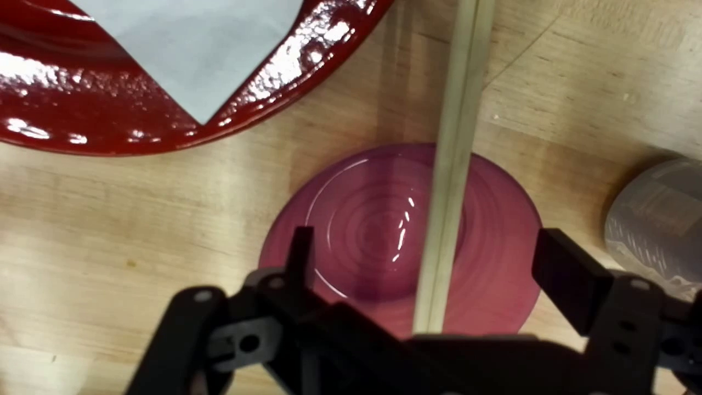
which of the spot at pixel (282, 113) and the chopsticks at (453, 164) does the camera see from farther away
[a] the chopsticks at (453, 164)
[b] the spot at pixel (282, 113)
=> [b] the spot at pixel (282, 113)
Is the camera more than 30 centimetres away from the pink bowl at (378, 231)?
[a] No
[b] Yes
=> [a] No
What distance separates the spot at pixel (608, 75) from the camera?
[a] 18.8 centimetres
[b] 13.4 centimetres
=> [a] 18.8 centimetres
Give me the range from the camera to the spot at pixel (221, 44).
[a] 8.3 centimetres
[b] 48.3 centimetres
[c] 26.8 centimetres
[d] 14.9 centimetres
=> [d] 14.9 centimetres
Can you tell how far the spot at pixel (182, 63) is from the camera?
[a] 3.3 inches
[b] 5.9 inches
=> [b] 5.9 inches
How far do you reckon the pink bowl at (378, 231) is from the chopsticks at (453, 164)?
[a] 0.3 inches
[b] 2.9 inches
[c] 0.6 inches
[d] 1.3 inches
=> [b] 2.9 inches
